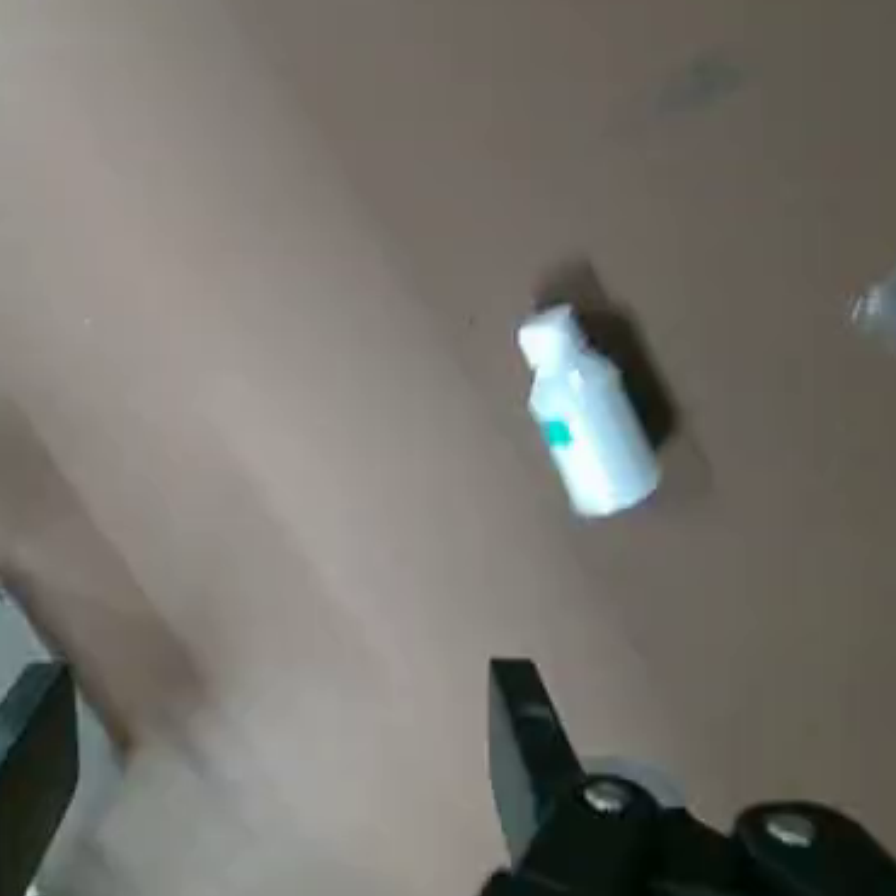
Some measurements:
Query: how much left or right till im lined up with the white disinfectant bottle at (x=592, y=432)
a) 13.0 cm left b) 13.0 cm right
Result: b) 13.0 cm right
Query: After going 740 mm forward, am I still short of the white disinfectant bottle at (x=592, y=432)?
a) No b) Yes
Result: a) No
